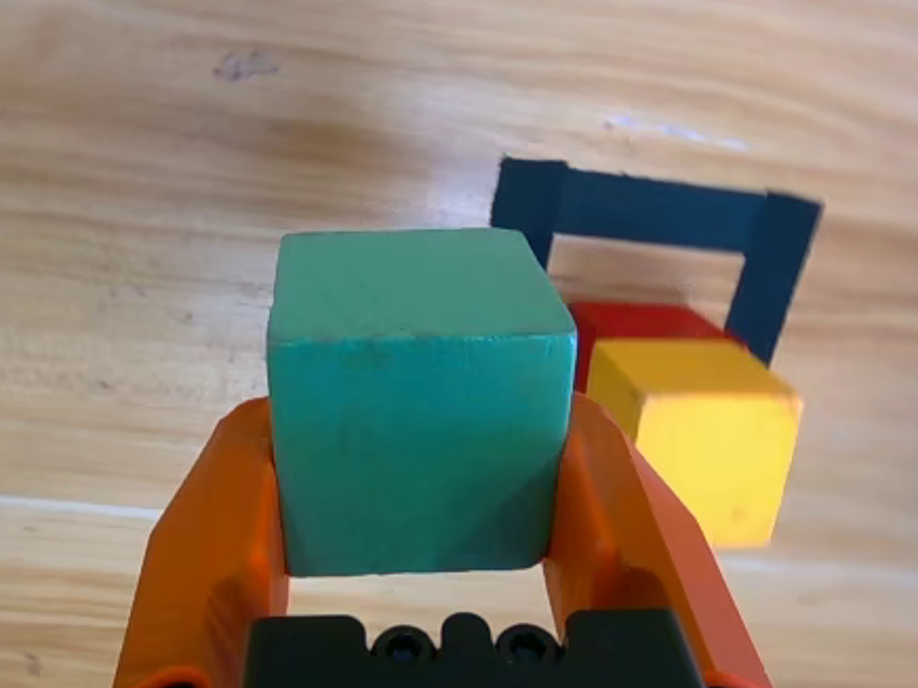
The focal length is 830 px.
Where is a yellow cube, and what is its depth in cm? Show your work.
Pixel: (712, 421)
Edges: (647, 341), (780, 501)
Span in the image = √((780 - 647)² + (501 - 341)²) = 208 px
Physical span ≈ 5.1 cm
Distance = focal length · physical span / span in the image = 830 · 5.1 / 208 = 20.4 cm
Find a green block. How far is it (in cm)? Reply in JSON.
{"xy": [417, 344], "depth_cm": 10.2}
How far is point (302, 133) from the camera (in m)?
0.238
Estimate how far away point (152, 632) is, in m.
0.090
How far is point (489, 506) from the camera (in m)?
0.115
